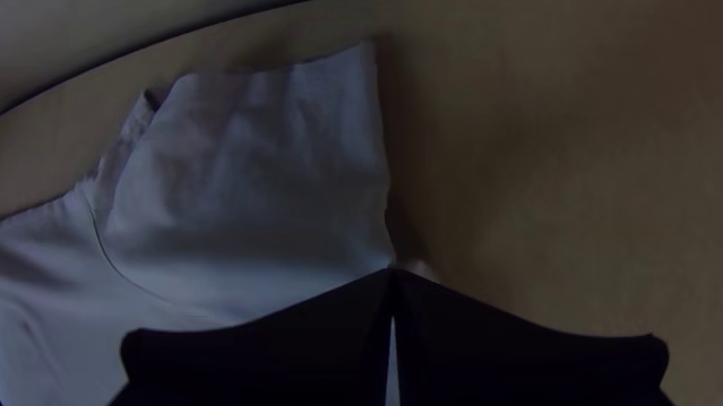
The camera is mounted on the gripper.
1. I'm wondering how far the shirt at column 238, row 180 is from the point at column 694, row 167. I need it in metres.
0.228
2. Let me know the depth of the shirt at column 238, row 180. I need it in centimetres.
17.0
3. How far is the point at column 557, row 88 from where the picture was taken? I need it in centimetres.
16.7
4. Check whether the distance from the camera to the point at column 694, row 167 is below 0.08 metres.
No.
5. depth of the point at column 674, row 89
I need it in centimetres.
15.1
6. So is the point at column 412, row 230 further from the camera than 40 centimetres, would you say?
No.
